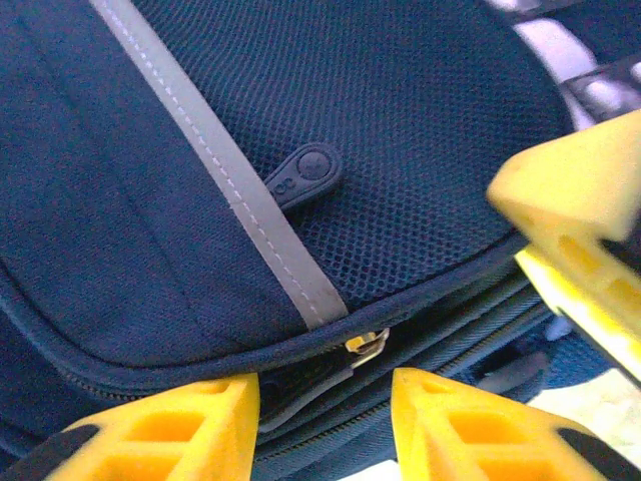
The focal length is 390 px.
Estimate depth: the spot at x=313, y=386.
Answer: Maybe 9.8 cm.
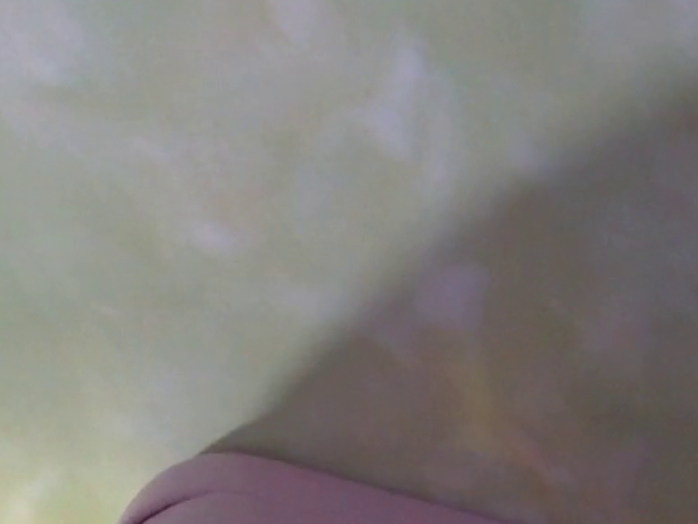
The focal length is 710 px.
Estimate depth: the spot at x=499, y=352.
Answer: Maybe 10.5 cm.
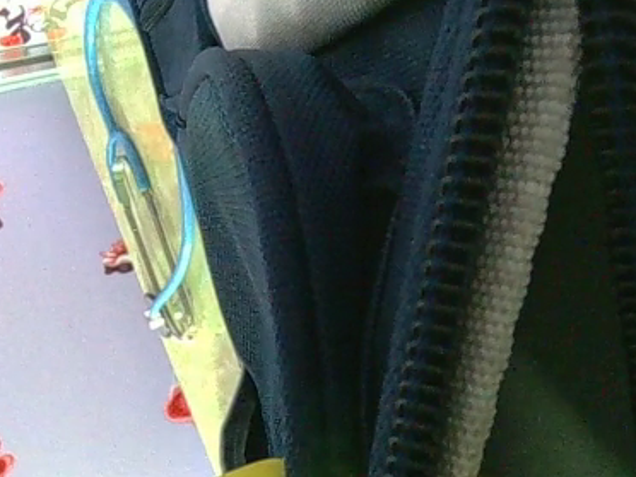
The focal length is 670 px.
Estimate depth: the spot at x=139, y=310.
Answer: Maybe 73.7 cm.
